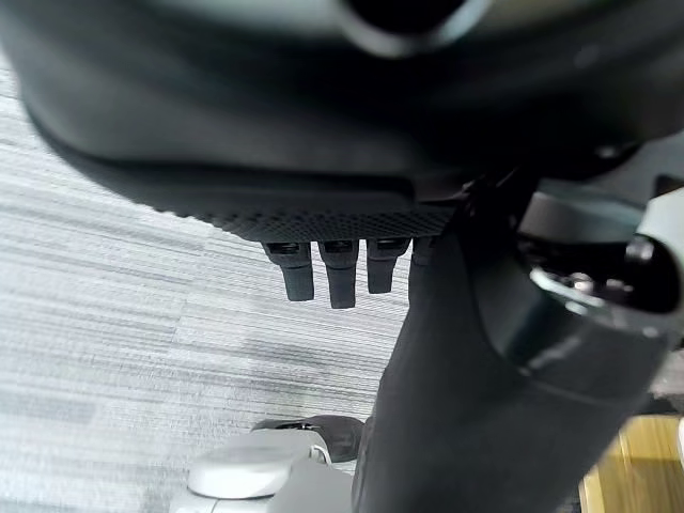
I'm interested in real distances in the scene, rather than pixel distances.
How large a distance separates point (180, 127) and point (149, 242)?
0.574 meters

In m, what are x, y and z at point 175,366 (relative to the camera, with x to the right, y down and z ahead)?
(-0.284, 0.152, 0.509)

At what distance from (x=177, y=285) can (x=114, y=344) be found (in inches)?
4.76

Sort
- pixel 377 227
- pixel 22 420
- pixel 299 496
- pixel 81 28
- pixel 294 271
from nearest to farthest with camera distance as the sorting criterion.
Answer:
pixel 81 28, pixel 377 227, pixel 294 271, pixel 299 496, pixel 22 420

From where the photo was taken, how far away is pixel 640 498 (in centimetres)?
42.1

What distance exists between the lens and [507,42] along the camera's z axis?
0.135 ft

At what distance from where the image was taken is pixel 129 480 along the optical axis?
0.462 m

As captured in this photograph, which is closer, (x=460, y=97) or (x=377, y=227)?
(x=460, y=97)

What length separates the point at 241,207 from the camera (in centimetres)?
7.1

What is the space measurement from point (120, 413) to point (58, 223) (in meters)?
0.308

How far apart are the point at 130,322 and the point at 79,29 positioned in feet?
1.875

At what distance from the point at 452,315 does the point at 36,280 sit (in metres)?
0.649

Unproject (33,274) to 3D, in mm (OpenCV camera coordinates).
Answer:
(-484, 7, 481)

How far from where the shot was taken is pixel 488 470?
6.4 cm

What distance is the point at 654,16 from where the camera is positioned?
37mm

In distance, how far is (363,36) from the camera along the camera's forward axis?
42 mm

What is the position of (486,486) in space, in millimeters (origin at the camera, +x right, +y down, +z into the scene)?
(26, 44, 65)

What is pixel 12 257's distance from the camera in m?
0.478

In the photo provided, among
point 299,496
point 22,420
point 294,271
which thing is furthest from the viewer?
point 22,420

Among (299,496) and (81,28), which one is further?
(299,496)

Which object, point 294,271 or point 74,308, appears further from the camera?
point 74,308

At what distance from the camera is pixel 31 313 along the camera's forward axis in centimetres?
47.1
